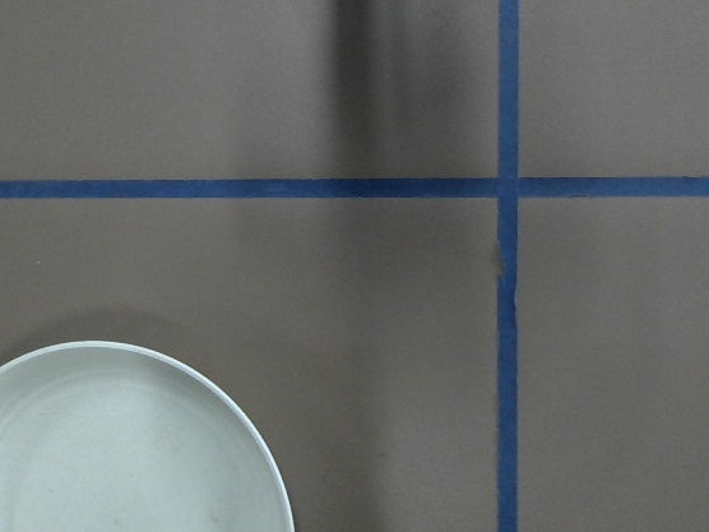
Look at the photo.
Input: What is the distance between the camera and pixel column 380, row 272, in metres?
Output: 0.308 m
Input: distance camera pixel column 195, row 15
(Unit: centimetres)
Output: 31.1 cm
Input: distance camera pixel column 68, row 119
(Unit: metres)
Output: 0.319 m
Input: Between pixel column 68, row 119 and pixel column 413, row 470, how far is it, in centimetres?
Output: 26.5 cm
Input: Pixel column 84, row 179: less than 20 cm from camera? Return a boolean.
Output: false
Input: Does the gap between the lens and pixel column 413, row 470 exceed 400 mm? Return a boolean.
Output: false
